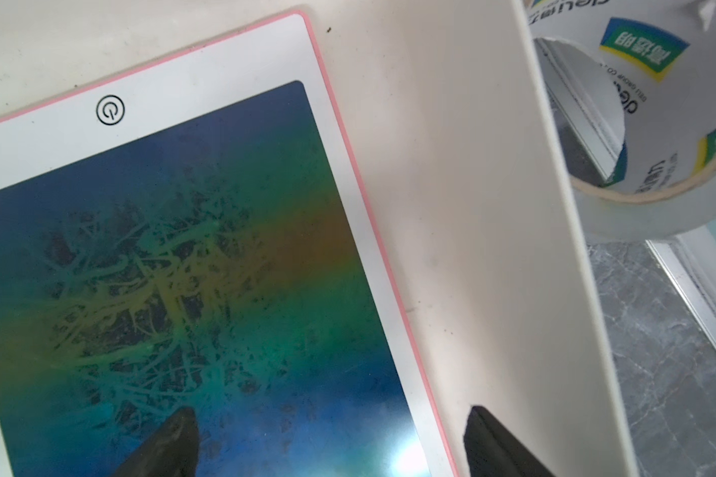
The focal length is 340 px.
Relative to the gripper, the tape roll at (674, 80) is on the right.
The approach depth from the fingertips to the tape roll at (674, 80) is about 0.08 metres.
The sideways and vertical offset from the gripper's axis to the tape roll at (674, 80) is 0.13 metres to the right and 0.08 metres up.
